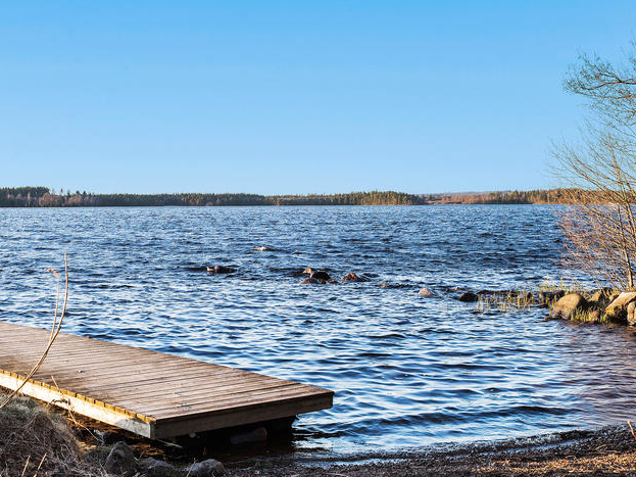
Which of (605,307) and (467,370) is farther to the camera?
(605,307)

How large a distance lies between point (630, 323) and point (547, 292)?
5.27 meters

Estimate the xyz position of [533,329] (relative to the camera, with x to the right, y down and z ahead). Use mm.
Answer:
(4989, 2105, 17336)

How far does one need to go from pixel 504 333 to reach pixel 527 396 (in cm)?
577

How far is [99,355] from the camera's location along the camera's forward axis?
10.3m

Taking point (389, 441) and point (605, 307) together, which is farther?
point (605, 307)

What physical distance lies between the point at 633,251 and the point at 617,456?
1204 centimetres

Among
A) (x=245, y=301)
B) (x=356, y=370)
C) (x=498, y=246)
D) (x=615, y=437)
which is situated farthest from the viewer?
(x=498, y=246)

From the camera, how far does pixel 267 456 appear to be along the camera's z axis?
786 centimetres

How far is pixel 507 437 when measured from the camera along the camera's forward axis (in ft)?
29.1

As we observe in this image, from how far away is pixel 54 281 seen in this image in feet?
81.6

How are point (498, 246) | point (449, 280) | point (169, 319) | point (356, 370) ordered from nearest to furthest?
point (356, 370), point (169, 319), point (449, 280), point (498, 246)

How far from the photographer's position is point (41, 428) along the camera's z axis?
5720 millimetres

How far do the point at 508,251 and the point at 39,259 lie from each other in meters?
24.7

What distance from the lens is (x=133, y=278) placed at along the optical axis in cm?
2669

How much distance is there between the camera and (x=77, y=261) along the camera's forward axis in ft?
110

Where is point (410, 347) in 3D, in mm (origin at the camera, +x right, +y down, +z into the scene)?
(1808, 2141, 14460)

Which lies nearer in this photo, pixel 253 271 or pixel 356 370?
pixel 356 370

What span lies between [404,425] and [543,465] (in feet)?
8.37

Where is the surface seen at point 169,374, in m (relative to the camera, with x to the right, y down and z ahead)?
(-1.90, 1.74, 9.20)

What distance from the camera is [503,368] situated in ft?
42.3

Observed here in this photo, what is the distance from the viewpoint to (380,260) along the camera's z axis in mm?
35036

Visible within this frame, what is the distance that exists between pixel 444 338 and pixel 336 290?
8.51 metres
